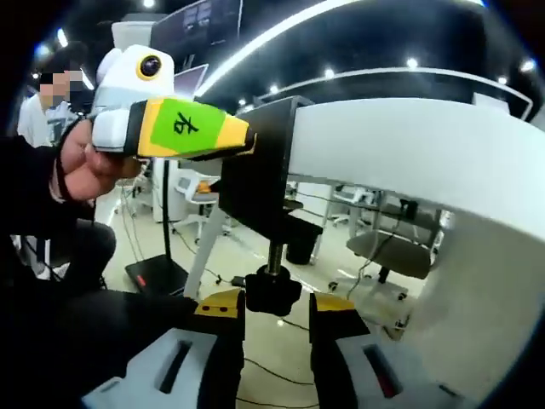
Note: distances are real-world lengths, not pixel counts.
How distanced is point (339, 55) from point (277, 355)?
12.116ft

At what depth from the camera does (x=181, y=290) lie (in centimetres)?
74.2

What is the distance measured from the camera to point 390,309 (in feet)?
2.767

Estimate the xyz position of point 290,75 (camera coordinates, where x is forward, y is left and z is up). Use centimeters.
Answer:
(309.3, -21.5, 275.8)

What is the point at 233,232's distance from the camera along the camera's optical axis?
6.204ft

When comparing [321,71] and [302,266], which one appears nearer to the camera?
[302,266]

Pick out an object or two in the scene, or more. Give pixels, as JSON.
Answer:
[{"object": "black knob", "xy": [272, 294]}, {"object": "person", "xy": [47, 110]}, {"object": "desk", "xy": [426, 153]}]

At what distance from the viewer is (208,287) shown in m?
0.939

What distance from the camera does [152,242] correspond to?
52.46 inches

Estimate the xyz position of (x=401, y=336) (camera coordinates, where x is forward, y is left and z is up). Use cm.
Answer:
(60.1, -64.9, -70.7)

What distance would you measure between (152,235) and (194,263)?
121.7 cm

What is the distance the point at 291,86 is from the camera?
3471mm

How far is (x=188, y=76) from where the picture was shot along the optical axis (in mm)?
571

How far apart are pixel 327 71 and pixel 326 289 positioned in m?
3.532

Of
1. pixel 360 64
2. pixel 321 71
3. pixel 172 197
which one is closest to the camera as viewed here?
pixel 172 197

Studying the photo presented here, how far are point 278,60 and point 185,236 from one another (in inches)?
133.37

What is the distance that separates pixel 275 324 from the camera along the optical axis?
751 millimetres

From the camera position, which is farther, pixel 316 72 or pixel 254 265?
pixel 316 72
